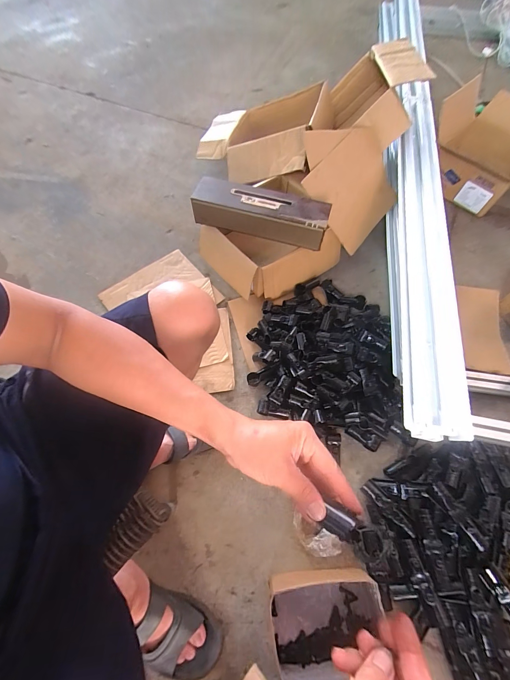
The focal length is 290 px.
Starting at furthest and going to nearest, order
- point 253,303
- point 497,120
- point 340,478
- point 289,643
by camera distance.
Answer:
1. point 497,120
2. point 253,303
3. point 289,643
4. point 340,478

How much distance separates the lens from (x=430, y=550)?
57.7 cm

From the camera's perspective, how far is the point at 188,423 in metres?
0.33

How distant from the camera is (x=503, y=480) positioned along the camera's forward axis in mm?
665

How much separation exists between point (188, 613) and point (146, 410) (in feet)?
1.54

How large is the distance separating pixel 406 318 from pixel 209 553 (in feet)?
2.33

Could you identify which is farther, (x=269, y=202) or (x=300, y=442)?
(x=269, y=202)

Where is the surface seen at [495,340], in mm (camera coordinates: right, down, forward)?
(708, 1, 848)

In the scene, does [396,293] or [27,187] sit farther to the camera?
[27,187]

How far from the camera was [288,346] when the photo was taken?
768 mm

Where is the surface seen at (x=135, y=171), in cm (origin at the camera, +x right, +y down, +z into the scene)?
(-54.3, -76.4, 130.5)

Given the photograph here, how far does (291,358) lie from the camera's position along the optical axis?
2.478 feet

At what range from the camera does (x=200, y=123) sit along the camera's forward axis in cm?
150.5

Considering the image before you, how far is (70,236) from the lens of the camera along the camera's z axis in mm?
1118

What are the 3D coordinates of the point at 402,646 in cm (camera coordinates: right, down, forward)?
(12.8, 26.6, 25.0)

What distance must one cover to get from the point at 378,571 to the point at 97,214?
4.674 feet

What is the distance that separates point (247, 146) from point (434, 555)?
127.9 centimetres

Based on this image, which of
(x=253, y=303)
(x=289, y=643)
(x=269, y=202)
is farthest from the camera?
(x=253, y=303)

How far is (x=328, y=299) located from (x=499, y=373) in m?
0.50

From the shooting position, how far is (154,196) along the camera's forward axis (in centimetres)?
117.6

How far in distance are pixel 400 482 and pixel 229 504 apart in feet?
1.28

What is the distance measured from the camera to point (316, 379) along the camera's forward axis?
72.4cm

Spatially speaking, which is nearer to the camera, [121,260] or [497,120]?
[121,260]
